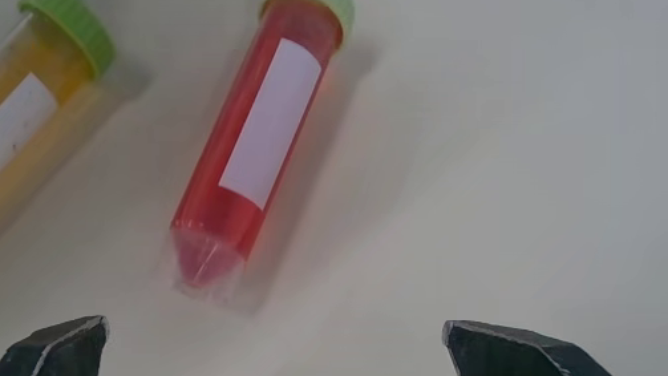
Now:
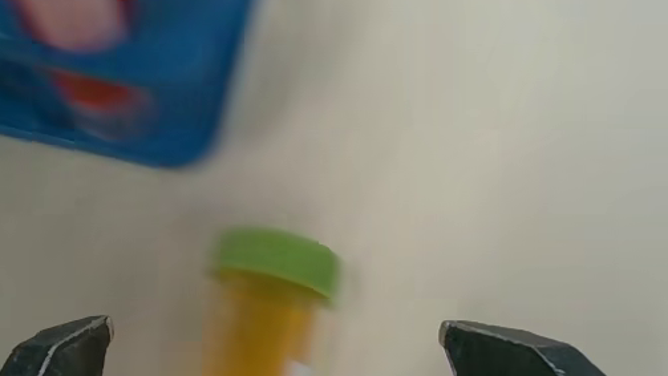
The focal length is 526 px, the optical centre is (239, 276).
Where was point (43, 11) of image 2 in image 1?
out of view
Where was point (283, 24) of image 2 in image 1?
out of view
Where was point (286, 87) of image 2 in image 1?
out of view
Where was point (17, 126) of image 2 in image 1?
out of view
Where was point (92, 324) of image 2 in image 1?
on the gripper
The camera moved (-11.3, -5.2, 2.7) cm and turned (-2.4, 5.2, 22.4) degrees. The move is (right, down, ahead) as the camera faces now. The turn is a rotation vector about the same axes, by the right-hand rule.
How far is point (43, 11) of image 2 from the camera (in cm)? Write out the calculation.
Same point in image 1: out of view, so can't triangulate
Estimated depth ≈ 12.0 cm
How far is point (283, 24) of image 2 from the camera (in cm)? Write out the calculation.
Same point in image 1: out of view, so can't triangulate
Estimated depth ≈ 18.0 cm
